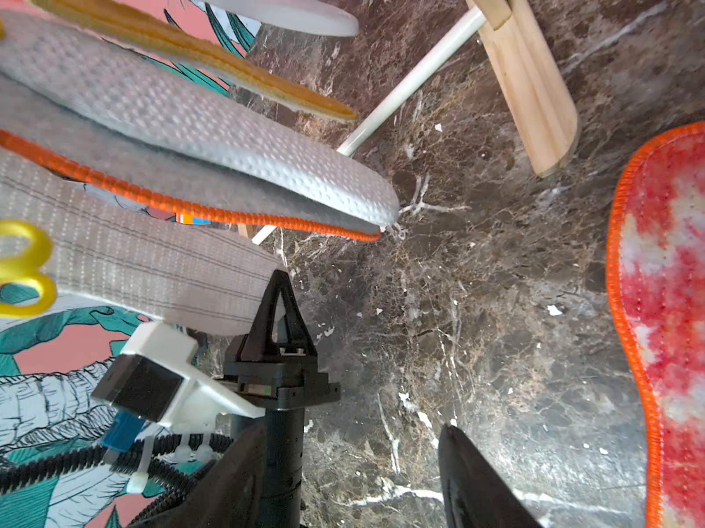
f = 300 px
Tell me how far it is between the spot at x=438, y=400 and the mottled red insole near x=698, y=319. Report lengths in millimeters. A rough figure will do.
165 millimeters

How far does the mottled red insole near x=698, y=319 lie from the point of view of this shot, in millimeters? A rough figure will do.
144 millimeters

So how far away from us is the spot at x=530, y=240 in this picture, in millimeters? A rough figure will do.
202 millimeters

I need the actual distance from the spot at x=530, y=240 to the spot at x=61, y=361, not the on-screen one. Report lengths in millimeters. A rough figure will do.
867 millimeters

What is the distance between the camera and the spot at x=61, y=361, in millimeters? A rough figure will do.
610 millimeters

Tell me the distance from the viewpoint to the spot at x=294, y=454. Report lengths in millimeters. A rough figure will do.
215 millimeters

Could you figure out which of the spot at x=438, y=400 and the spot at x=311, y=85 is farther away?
the spot at x=311, y=85

